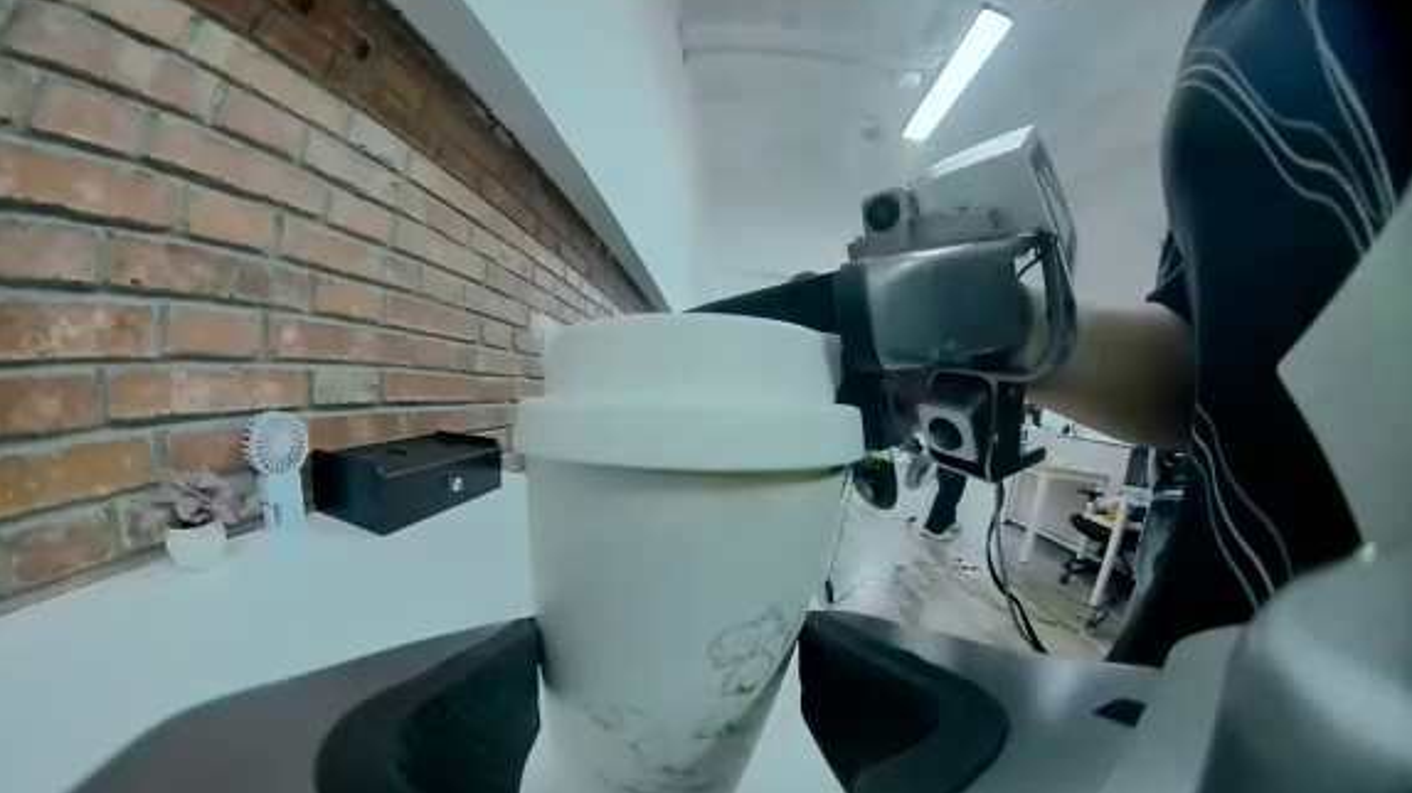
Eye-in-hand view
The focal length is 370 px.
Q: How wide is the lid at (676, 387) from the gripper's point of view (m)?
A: Approx. 0.024 m
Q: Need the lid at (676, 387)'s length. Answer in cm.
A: Approx. 5.1 cm
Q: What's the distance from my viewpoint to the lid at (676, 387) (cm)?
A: Approx. 5.5 cm
